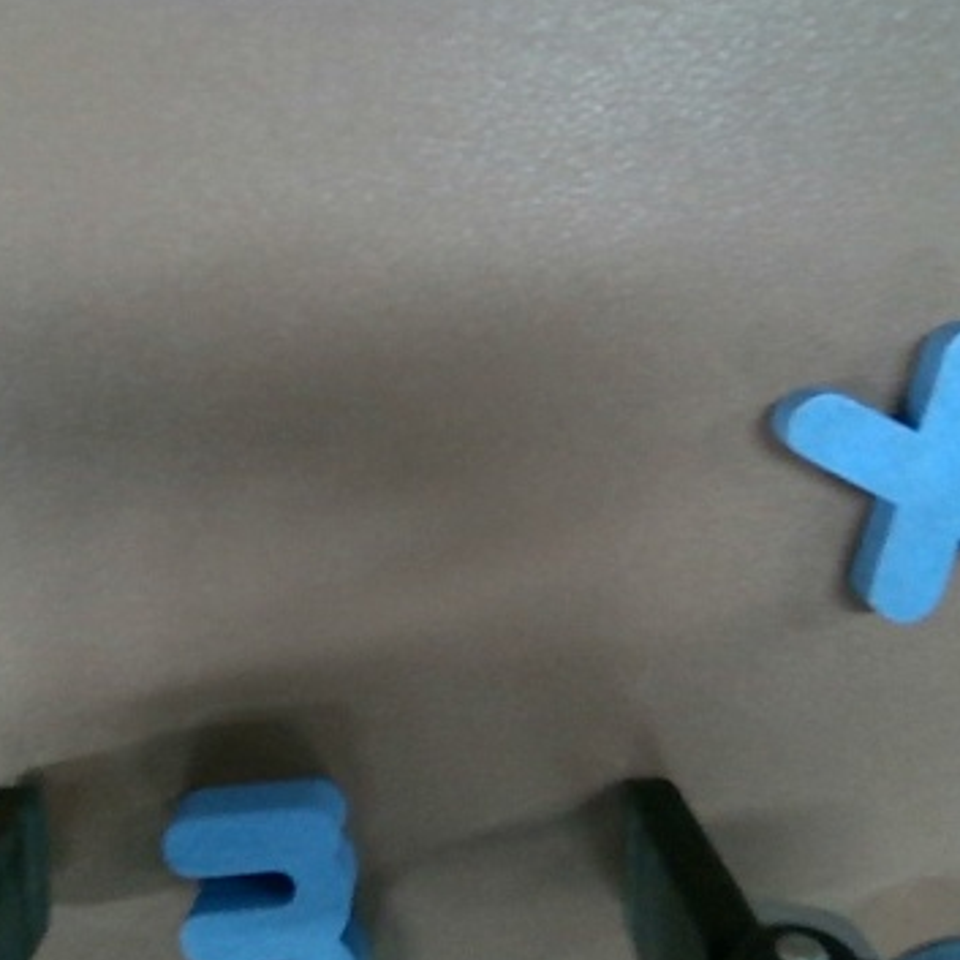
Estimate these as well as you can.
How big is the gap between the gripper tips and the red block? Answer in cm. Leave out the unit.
Not in the image.
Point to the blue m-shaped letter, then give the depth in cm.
column 267, row 915, 13.9 centimeters
